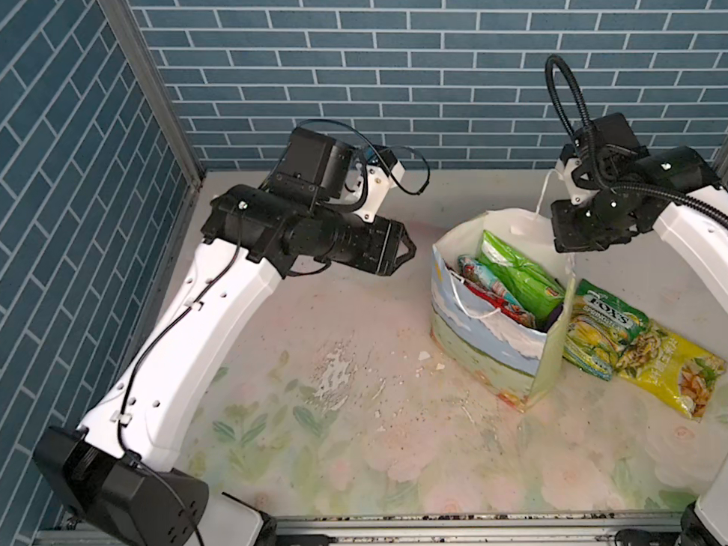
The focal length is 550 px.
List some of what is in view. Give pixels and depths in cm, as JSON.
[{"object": "yellow-green snack packet", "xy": [657, 359], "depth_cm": 91.3}]
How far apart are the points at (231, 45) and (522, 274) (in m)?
0.680
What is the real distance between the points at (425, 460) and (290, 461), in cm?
20.9
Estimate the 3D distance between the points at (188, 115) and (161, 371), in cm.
84.9
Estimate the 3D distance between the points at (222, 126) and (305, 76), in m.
0.234
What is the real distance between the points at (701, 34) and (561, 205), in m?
0.545
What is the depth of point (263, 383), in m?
0.930
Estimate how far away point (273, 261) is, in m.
0.481
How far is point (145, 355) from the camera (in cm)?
43.1
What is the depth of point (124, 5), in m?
0.949
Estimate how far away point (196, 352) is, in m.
0.434
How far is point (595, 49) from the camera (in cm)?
103.6
